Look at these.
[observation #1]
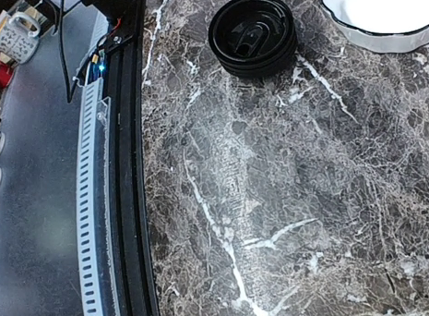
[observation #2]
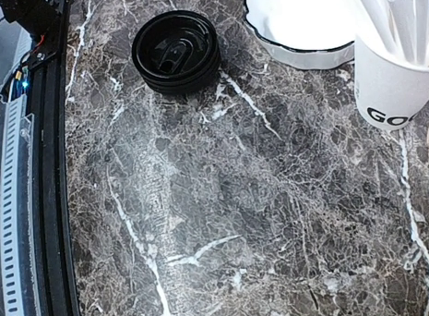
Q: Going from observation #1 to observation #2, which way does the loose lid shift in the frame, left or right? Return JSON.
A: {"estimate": "left"}
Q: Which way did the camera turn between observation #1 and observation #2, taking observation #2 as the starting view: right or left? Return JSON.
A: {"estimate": "left"}
